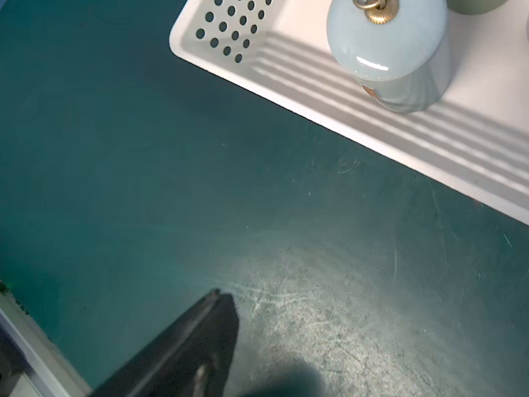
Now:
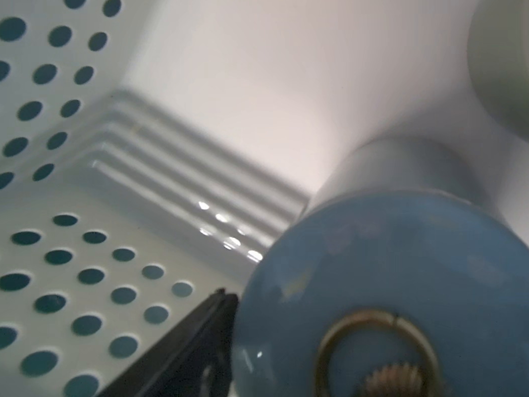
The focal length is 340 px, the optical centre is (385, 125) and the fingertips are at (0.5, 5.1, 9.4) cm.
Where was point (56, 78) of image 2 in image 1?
[253, 10]
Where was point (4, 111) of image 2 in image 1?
[236, 15]
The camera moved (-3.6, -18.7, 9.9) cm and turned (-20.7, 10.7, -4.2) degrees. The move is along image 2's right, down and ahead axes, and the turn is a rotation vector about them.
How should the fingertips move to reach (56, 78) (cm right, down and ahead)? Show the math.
In image 1: (253, 10)
Lens distortion: small, but non-square pixels can throw off triangulation
Estimated depth ~ 12.5 cm
Right of the camera = (x - centre x) * depth / focal length = (56 - 385) * 12.5 / 340 = -12.1 cm
Down from the camera = (y - centre y) * depth / focal length = (78 - 125) * 12.5 / 340 = -1.7 cm
From the fingertips = (right, down, depth) - fingertips = (-12.1, -1.7, 12.5) - (0.5, 5.1, 9.4) = (-12.6, -6.8, 3.1) cm
Is that point where the fingertips would close? no
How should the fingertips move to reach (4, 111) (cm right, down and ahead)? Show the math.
In image 1: (236, 15)
Lens distortion: small, but non-square pixels can throw off triangulation
Estimated depth ~ 11.3 cm
Right of the camera = (x - centre x) * depth / focal length = (4 - 385) * 11.3 / 340 = -12.7 cm
Down from the camera = (y - centre y) * depth / focal length = (111 - 125) * 11.3 / 340 = -0.5 cm
From the fingertips = (right, down, depth) - fingertips = (-12.7, -0.5, 11.3) - (0.5, 5.1, 9.4) = (-13.2, -5.6, 1.9) cm
Is that point where the fingertips would close? no
